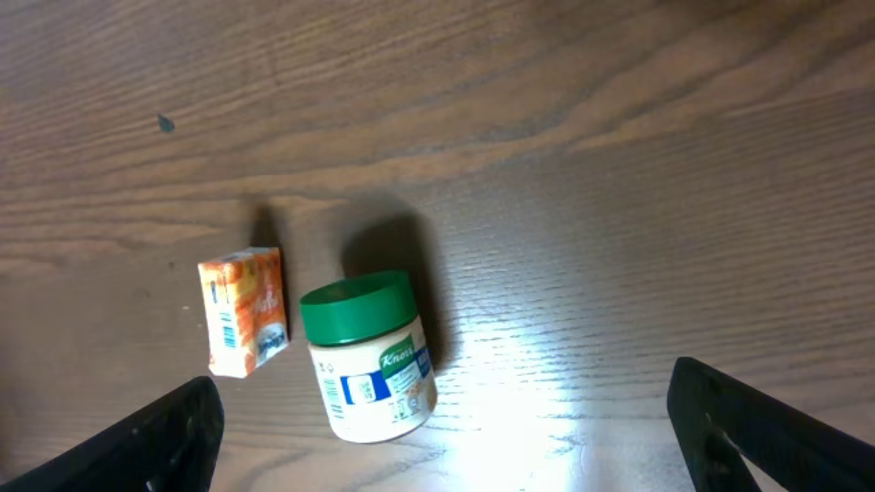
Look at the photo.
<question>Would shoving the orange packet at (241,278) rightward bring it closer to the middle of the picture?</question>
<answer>yes</answer>
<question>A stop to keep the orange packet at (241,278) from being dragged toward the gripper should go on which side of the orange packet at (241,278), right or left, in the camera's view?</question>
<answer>right</answer>
